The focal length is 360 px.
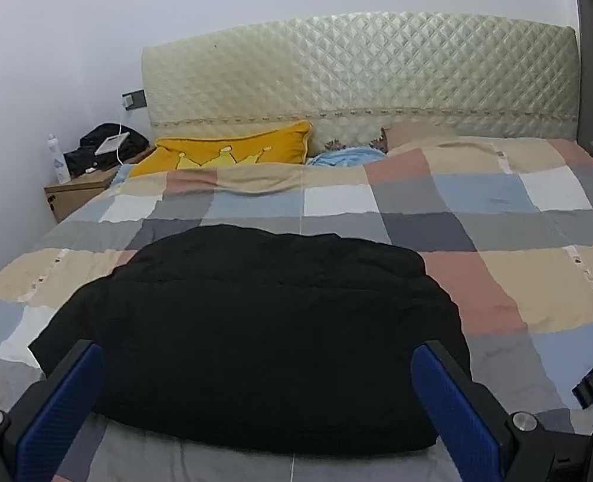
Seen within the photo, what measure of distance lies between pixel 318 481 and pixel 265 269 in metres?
0.279

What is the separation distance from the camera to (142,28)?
1322mm

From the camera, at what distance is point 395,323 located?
0.387m

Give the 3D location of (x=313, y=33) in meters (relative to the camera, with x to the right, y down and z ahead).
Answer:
(0.075, -0.740, 1.153)

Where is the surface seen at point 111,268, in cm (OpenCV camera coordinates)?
(-42.5, 6.5, 76.2)

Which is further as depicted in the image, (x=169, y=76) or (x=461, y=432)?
(x=169, y=76)

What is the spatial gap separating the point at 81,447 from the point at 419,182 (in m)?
0.946

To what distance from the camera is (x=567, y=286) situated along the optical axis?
552mm

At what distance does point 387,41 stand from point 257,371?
46.19 inches

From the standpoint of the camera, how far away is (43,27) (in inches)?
46.77

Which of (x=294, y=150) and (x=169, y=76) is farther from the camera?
(x=169, y=76)

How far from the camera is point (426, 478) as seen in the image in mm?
319

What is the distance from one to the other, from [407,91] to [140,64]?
1175 mm

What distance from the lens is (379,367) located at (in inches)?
14.12

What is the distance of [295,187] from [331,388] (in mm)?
751

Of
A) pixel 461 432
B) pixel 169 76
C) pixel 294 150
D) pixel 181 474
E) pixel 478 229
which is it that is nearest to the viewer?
pixel 461 432

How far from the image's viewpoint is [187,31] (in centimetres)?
130.0

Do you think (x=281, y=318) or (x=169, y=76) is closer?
(x=281, y=318)

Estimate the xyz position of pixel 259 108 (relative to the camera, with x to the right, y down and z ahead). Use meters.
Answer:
(-0.133, -0.504, 1.322)

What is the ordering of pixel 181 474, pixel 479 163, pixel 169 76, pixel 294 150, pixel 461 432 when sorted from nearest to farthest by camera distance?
pixel 461 432 → pixel 181 474 → pixel 479 163 → pixel 294 150 → pixel 169 76

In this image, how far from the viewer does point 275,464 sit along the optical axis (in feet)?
1.180

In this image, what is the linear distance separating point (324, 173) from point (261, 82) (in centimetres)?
48.5

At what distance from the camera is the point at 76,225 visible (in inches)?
38.69
